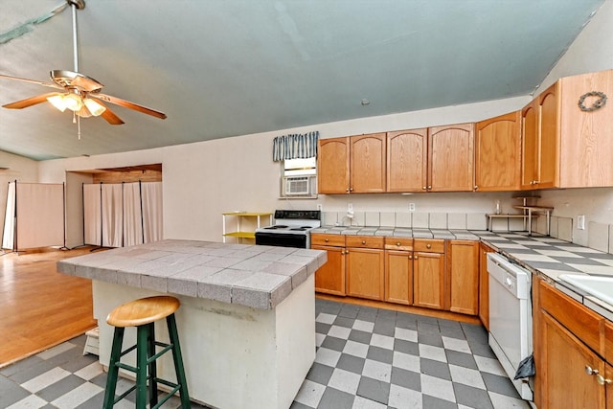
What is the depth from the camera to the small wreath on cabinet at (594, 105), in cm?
147.1
